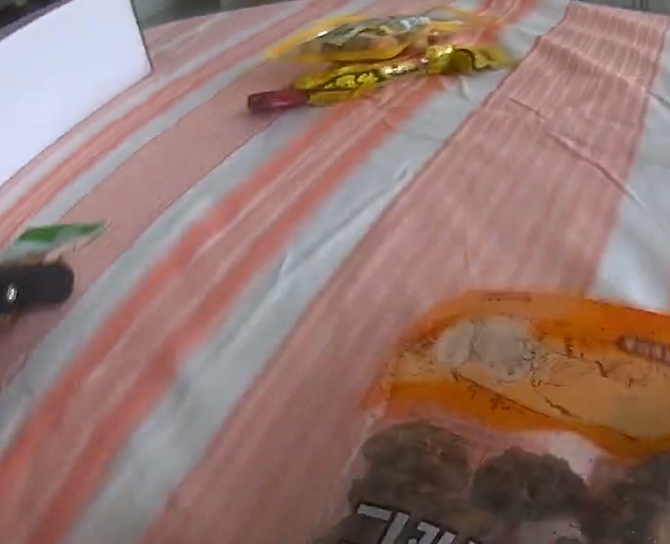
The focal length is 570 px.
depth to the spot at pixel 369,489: 95 millimetres
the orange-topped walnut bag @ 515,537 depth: 76 millimetres
